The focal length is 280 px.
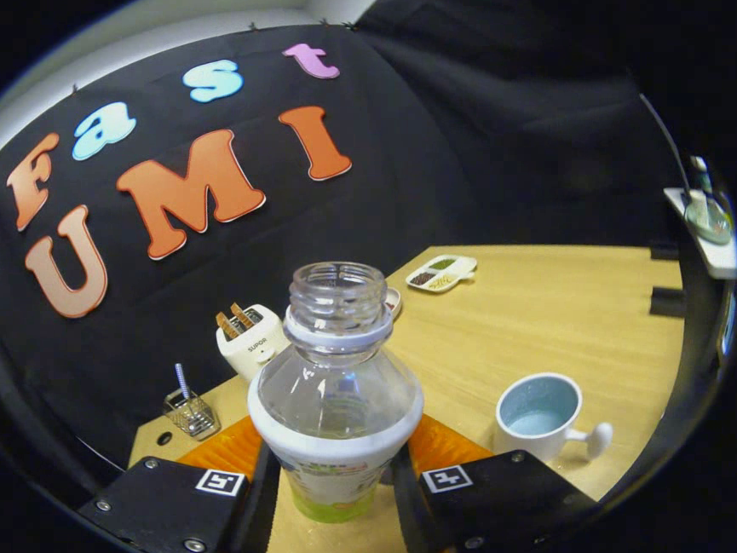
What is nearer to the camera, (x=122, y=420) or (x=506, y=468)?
(x=506, y=468)

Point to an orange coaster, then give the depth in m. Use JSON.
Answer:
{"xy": [441, 443], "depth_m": 0.095}

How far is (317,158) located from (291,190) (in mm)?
141

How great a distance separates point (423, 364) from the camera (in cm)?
39.6

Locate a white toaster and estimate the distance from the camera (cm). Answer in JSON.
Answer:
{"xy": [250, 338], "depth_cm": 35.5}

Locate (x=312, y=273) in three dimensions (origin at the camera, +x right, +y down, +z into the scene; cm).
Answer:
(-1.8, -0.1, 8.9)

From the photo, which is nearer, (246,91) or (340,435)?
(340,435)

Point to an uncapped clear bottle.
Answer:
(335,388)

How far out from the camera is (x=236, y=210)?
60.5 centimetres

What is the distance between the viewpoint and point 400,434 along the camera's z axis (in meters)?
0.081

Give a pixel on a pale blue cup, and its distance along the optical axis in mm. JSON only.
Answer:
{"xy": [539, 414], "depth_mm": 209}

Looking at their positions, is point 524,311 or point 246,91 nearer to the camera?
point 524,311

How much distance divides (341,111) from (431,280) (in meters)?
0.661

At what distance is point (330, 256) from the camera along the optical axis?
0.742 meters

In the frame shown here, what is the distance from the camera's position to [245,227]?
62.0 cm

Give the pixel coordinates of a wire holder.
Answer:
(192, 411)

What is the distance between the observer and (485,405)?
276 millimetres

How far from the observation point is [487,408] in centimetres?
26.9

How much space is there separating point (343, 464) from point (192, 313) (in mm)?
633

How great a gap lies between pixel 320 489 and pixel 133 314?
2.159 feet

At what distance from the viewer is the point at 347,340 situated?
0.256 ft

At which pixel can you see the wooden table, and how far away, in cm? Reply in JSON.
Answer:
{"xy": [548, 328], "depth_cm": 34.5}

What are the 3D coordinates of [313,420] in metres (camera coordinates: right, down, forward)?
(-0.017, 0.053, 0.077)
